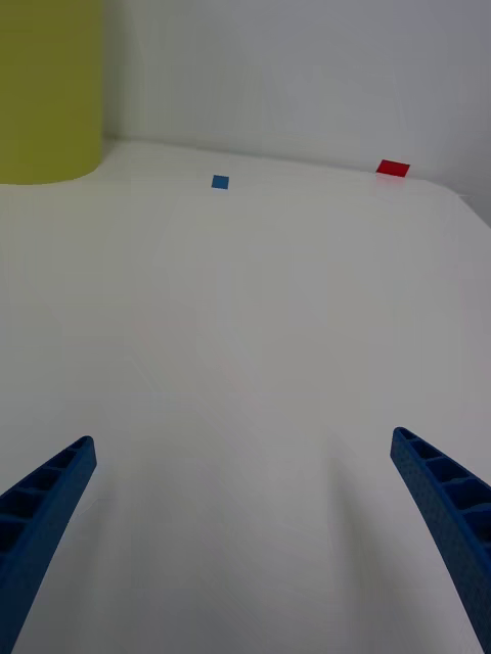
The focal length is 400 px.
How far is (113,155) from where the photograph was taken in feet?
1.61

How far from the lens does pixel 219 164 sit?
51.7 cm

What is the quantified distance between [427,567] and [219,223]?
323 millimetres

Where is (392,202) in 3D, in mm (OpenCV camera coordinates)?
(190, -160, 504)

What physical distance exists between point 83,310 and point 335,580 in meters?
0.22

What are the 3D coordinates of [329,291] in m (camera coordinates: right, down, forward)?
(0.073, -0.032, 0.334)

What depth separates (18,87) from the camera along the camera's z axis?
34.4 cm

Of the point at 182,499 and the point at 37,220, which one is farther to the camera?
the point at 37,220

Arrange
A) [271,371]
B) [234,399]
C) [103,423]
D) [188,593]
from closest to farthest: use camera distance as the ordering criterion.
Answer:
[188,593], [103,423], [234,399], [271,371]

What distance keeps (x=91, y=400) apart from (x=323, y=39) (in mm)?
491

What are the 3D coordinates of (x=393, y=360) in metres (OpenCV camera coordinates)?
(0.107, 0.021, 0.282)

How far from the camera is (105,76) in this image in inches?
19.18

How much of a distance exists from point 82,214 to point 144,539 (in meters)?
0.30

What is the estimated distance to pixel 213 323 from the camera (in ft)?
0.93

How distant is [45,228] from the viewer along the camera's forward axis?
1.137 feet

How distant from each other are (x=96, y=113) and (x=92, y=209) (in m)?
0.12

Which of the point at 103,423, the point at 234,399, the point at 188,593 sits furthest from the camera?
the point at 234,399

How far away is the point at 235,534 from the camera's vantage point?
0.18m

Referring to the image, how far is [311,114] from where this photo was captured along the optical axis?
0.53 metres

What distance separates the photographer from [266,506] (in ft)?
0.63

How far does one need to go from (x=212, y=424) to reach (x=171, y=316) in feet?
0.31

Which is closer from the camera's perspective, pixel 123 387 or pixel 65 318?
pixel 123 387

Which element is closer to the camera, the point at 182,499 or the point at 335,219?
the point at 182,499
